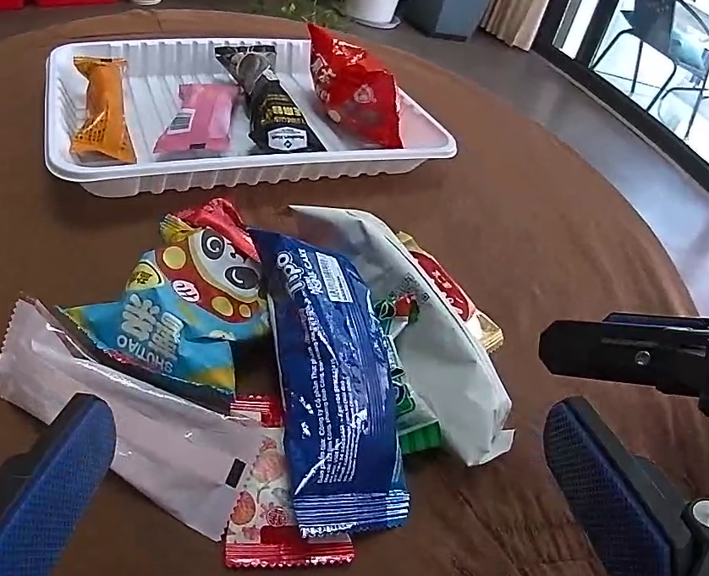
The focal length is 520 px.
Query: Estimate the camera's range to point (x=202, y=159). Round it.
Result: 11 inches
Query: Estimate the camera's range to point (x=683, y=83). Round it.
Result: 80 inches
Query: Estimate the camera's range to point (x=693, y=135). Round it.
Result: 81 inches
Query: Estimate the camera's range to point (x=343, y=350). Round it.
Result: 8 inches
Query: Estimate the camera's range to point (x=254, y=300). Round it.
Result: 9 inches
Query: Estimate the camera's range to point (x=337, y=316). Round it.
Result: 8 inches
